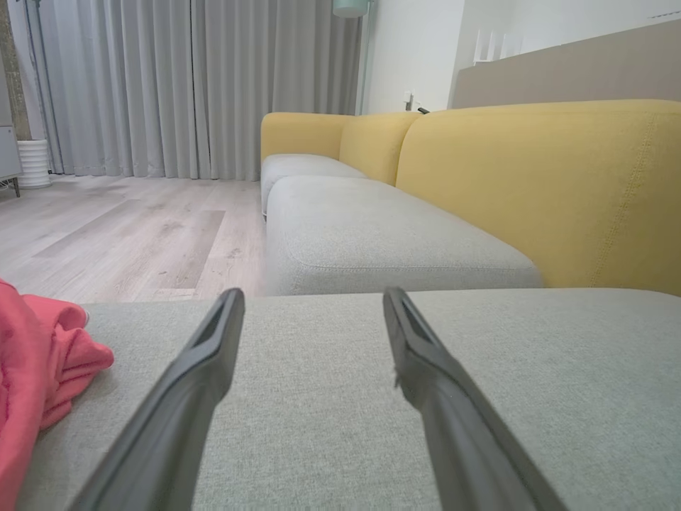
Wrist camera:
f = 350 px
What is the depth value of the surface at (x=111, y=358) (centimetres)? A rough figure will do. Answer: 25 centimetres.
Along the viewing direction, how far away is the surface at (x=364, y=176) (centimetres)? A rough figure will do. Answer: 193 centimetres.
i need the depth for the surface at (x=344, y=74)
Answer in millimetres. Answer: 3523 millimetres.
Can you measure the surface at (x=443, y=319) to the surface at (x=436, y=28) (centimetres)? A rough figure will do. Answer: 211 centimetres.
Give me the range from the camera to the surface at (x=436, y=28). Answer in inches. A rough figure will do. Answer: 78 inches.
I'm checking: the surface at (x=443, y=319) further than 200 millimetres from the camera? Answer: Yes.
